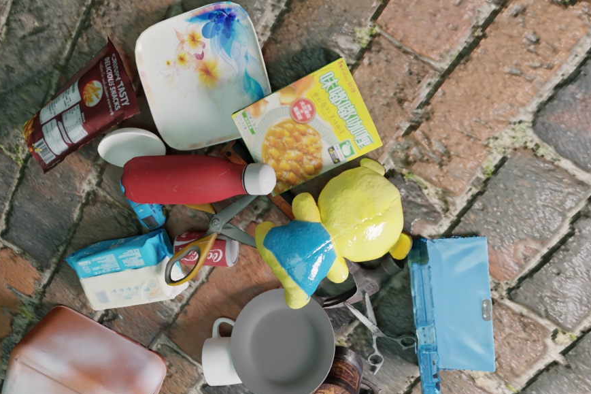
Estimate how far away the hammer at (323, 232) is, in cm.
94.2
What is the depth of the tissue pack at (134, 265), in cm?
106.9
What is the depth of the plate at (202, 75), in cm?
90.0
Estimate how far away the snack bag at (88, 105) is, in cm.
95.1
